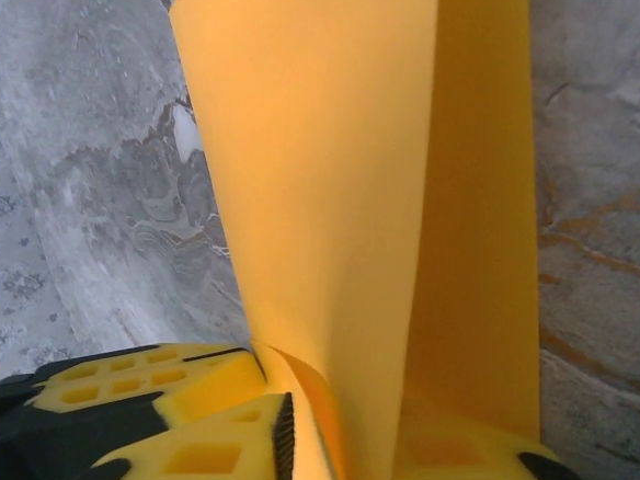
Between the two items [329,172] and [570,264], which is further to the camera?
[329,172]

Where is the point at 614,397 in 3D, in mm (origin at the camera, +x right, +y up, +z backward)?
(42, -23, -60)

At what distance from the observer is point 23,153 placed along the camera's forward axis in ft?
1.392

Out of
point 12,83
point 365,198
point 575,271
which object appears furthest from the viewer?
point 12,83

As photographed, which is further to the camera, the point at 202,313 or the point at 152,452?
the point at 202,313

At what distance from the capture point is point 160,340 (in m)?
0.239

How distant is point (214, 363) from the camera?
0.441ft

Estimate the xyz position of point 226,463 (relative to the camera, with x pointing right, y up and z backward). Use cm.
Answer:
(-1.6, -3.8, -7.1)

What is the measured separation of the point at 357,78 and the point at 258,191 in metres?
0.045

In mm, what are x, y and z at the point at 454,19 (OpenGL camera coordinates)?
(18, 30, -59)

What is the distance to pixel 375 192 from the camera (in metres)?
0.079

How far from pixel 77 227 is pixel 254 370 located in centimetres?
25.5

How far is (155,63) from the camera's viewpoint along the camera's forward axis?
140 mm

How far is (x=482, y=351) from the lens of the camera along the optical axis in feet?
0.235

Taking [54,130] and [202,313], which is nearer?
[202,313]

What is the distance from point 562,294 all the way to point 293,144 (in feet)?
0.194

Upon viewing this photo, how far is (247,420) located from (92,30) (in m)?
0.173

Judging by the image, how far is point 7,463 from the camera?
102mm

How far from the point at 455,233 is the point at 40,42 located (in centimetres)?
27.6

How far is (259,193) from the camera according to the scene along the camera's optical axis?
11.0 cm

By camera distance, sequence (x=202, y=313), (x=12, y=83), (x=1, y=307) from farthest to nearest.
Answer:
(x=1, y=307) > (x=12, y=83) > (x=202, y=313)

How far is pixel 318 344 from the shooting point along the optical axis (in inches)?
4.21

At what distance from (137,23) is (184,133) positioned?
0.132 feet
